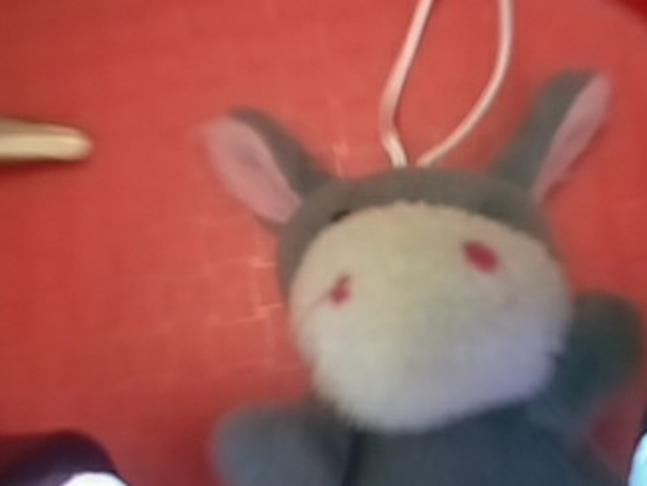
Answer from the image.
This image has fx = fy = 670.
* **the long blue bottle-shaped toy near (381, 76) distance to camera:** not visible
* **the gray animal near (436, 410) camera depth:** 73 millimeters
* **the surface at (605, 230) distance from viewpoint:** 104 millimeters
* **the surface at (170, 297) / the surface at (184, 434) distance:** 22 millimeters
